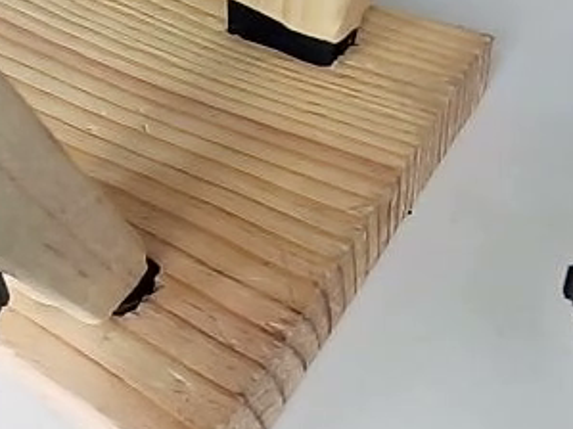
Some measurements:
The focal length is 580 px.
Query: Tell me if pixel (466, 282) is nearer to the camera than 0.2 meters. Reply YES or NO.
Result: YES
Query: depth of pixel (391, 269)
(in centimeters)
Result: 15.7 centimeters
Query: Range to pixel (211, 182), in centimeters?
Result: 15.0 centimeters
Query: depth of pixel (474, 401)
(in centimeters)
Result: 13.2 centimeters
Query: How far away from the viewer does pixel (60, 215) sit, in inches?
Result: 4.2 inches
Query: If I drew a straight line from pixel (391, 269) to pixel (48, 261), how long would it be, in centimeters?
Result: 8.8 centimeters
